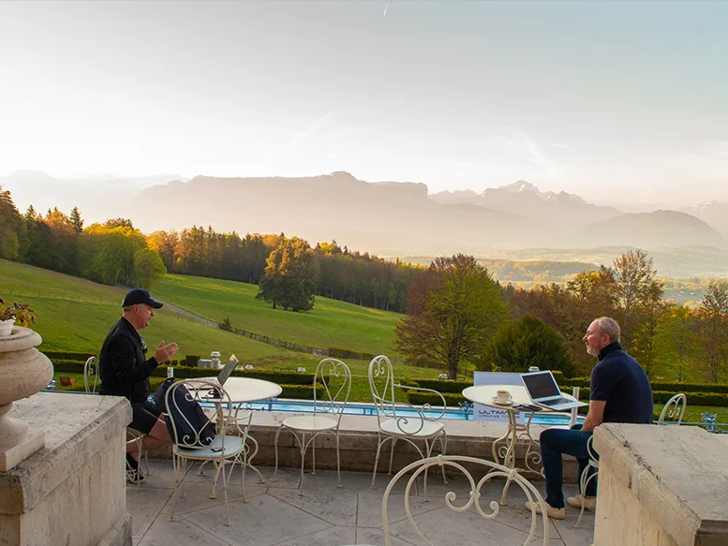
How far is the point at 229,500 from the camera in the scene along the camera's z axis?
15.2ft

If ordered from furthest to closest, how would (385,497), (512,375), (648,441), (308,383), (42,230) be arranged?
(42,230) → (308,383) → (512,375) → (648,441) → (385,497)

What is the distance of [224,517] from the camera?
4.34 metres

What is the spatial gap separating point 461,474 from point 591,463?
1.43m

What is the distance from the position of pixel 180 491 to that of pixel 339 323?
172ft

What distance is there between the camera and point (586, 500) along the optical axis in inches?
185

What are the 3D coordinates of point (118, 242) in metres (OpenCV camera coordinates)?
(-18.14, -2.27, 42.76)

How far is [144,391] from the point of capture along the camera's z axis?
4.84 m

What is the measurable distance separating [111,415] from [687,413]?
19747 mm

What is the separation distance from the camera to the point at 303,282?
6060cm

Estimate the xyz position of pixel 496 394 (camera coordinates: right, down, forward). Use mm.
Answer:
(1210, 1117, 5336)

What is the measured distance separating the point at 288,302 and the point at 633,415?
2219 inches

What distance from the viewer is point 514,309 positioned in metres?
42.9

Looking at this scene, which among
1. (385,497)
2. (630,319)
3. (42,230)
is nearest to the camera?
(385,497)

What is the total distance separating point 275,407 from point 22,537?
9.76m

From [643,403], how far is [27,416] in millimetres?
4029

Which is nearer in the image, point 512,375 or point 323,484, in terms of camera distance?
point 323,484

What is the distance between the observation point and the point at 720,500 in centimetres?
218

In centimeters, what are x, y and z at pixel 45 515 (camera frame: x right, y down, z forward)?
(-142, 108, 257)

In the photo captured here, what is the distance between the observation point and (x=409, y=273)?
2990 inches

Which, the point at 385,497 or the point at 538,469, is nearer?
the point at 385,497

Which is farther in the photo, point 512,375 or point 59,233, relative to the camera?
point 59,233

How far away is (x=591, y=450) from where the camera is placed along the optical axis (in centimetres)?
448
